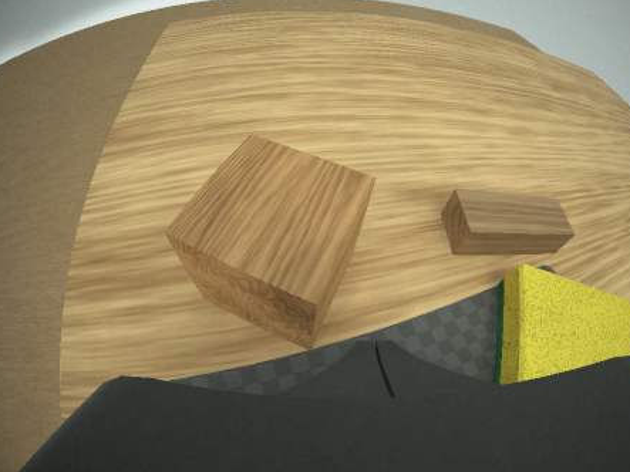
what is distance of the block located at x=273, y=236 to the camera
No need to be exact.
The camera is 0.11 meters from the block located at x=273, y=236.
Along the viewing direction, how far away is the sponge located at x=558, y=326? No need to be exact.
Roughly 0.12 meters from the viewpoint.
please estimate depth for the surface at x=125, y=142
No need to be exact.
Around 0.22 meters.
What is the depth value of the surface at x=107, y=101? No need to be exact.
Approximately 1.65 meters.
From where this photo was taken, how far away is the surface at x=376, y=324? No need to be exact.
I'd say 0.15 meters.
Please compare the surface at x=339, y=223 and the surface at x=137, y=235 and say which is nearer to the camera.
The surface at x=339, y=223.
